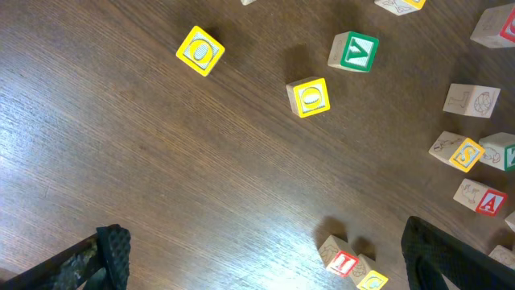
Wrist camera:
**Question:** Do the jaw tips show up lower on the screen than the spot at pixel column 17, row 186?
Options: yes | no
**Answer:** yes

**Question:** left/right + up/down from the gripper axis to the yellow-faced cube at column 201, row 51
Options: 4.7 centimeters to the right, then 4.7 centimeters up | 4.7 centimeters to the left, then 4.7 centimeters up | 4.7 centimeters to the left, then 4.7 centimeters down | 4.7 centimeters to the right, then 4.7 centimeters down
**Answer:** 4.7 centimeters to the left, then 4.7 centimeters up

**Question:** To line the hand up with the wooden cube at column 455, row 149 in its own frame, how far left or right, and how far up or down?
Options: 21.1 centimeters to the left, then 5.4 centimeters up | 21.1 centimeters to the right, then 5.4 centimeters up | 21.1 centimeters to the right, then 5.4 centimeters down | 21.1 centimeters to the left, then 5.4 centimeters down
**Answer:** 21.1 centimeters to the right, then 5.4 centimeters down

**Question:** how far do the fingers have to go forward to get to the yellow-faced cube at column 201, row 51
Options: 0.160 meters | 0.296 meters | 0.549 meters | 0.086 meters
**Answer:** 0.160 meters

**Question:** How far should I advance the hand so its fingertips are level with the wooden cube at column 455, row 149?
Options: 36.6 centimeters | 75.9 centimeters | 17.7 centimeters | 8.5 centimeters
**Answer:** 17.7 centimeters

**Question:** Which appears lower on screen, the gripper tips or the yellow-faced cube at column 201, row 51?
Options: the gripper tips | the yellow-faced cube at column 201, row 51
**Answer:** the gripper tips

